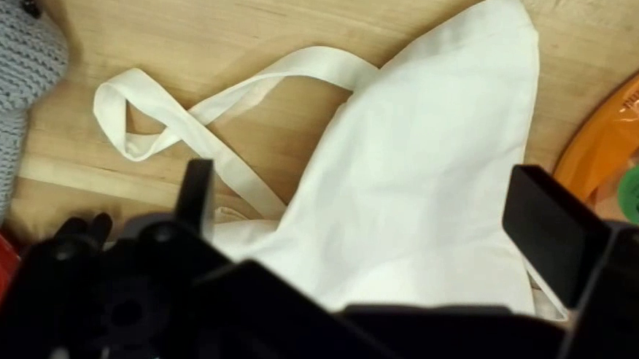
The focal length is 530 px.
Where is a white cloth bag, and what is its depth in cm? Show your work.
Pixel: (385, 236)
Endpoints: (117, 148), (522, 154)
Apparent size = sqrt((522 - 117)**2 + (154 - 148)**2) = 405 px
Real size ~ 29.6 cm
Distance = focal length * real size / apparent size = 530 * 29.6 / 405 = 38.7 cm
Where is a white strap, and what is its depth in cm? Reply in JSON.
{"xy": [330, 65], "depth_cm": 36.9}
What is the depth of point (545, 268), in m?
0.139
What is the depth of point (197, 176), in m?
0.140
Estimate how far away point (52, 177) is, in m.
0.448
